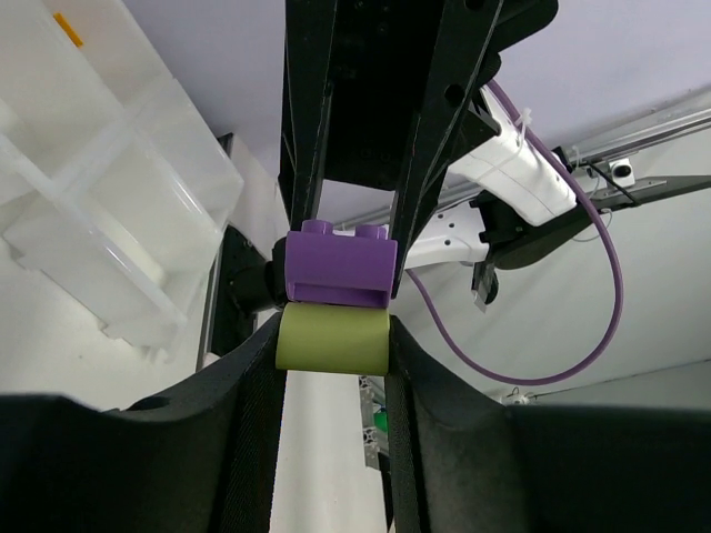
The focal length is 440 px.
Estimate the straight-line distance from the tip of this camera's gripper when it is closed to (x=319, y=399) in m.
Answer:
0.653

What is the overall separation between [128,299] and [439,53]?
31.6cm

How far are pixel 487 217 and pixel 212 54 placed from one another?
0.439 m

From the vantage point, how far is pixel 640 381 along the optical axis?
2227mm

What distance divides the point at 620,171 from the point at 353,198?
49.9 cm

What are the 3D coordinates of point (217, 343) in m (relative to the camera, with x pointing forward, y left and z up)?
(0.518, 0.163, -0.089)

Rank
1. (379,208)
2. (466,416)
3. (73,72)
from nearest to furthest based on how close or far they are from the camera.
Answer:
(466,416) → (73,72) → (379,208)

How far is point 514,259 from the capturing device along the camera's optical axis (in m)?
0.524

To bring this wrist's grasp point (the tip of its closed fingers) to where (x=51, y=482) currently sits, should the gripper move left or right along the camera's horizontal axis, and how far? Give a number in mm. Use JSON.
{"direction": "left", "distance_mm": 20}

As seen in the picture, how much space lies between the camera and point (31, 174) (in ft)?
0.912

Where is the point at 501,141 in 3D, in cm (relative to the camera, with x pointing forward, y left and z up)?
(34.6, -11.8, 10.2)

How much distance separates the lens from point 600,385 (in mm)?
2302

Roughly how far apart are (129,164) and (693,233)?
147.4cm

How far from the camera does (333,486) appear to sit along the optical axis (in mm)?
719

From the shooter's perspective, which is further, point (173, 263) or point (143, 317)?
point (173, 263)

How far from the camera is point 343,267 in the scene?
123 mm

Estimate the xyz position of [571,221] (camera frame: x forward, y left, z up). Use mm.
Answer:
(461, -232, 51)

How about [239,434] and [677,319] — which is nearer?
[239,434]

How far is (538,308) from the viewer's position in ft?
5.088

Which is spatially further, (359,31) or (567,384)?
(567,384)

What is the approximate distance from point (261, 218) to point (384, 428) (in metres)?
0.575

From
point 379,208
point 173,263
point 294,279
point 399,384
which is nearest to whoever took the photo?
point 399,384

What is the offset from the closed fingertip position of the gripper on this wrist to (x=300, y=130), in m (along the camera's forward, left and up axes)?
(0.008, 0.014, 0.068)

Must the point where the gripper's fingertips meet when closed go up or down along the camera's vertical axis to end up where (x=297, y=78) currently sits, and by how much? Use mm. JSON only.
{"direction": "up", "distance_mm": 87}

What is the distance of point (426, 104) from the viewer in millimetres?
157

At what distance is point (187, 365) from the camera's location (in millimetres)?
471

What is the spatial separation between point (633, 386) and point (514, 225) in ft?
7.379
